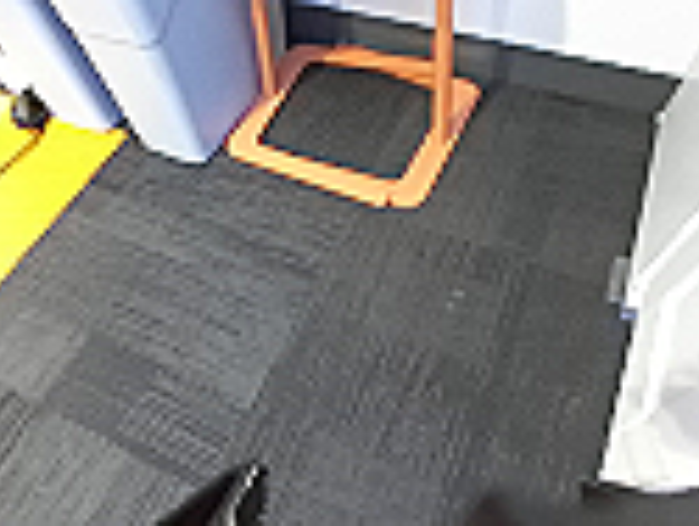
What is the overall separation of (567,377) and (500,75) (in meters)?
0.74

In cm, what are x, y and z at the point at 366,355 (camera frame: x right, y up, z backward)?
(2.9, -16.2, -87.7)

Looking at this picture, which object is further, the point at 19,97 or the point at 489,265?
the point at 19,97

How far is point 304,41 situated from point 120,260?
742mm

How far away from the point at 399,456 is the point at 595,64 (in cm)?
93.3

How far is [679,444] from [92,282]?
968 millimetres

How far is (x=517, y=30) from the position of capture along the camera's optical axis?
1143mm

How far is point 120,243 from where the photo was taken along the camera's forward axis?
101.0 centimetres

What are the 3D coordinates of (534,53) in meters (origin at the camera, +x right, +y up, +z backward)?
(0.415, 0.473, -1.164)

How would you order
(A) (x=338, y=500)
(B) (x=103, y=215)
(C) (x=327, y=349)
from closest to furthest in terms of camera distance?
(A) (x=338, y=500) → (C) (x=327, y=349) → (B) (x=103, y=215)

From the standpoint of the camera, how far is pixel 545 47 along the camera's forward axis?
3.760ft

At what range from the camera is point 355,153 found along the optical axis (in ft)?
3.67

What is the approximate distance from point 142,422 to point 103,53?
0.68m

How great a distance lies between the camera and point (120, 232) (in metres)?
1.03

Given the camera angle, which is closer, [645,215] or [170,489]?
[170,489]

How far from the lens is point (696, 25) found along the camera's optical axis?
39.47 inches

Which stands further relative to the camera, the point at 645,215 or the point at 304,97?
the point at 304,97

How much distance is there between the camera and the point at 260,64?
1.16 m

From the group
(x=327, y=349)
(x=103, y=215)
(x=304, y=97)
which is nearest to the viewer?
(x=327, y=349)

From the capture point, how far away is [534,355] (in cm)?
87.2

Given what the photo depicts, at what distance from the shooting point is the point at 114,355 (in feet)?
2.89

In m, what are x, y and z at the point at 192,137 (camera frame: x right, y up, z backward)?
(-0.329, 0.264, -1.043)

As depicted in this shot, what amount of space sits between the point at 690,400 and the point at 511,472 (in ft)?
0.99
